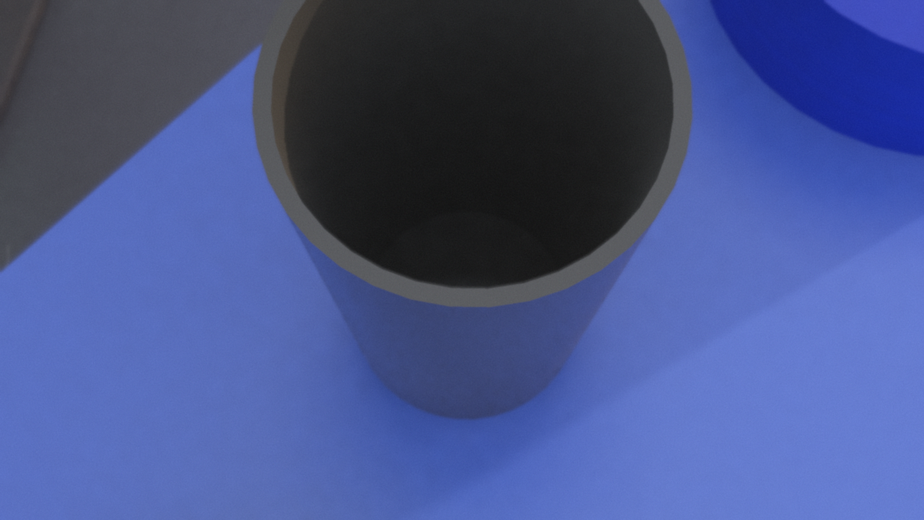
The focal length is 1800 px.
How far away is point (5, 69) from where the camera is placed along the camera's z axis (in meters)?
0.72

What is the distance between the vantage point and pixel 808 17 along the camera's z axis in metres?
0.37

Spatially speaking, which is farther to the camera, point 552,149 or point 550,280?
point 552,149

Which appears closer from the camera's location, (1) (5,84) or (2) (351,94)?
(2) (351,94)

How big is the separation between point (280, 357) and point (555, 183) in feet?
0.24

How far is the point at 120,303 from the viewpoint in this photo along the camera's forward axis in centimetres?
39.1

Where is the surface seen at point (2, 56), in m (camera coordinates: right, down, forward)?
(-0.184, -0.081, 0.721)

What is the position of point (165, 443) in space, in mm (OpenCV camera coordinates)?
(-63, 39, 381)

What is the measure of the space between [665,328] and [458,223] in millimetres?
51

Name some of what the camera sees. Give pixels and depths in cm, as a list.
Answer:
- cup (471,175): 37.8 cm

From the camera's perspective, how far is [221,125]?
15.93 inches

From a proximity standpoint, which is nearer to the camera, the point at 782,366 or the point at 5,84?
the point at 782,366

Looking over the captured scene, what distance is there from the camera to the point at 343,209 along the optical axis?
0.35m

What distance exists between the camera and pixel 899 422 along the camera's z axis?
38.3 centimetres

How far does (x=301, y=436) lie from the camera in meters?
0.38

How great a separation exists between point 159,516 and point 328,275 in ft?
0.34

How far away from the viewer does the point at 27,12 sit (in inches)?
28.62

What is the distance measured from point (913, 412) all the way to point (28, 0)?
18.13 inches
